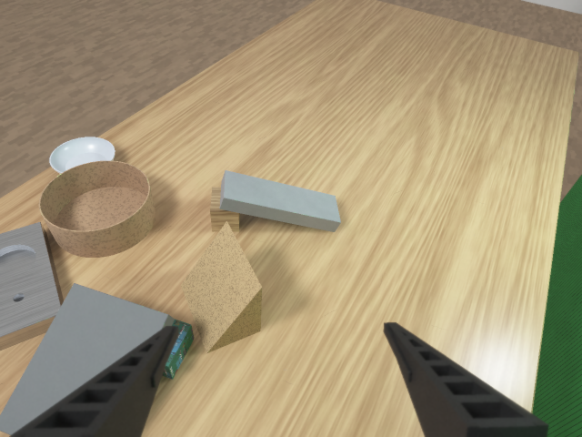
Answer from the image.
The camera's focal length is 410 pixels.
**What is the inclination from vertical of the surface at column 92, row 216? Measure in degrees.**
90

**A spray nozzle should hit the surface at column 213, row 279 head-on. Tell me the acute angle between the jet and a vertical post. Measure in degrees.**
54

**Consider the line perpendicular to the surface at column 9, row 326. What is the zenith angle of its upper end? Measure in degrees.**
0

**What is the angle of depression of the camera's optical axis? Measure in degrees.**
46

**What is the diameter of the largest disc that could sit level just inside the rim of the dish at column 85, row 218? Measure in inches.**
4.8

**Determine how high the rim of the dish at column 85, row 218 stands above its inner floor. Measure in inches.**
1.7

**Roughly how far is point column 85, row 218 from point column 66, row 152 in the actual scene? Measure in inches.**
5.3

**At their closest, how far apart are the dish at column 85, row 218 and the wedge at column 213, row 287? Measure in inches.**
3.4

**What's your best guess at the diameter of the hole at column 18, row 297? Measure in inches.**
0.4

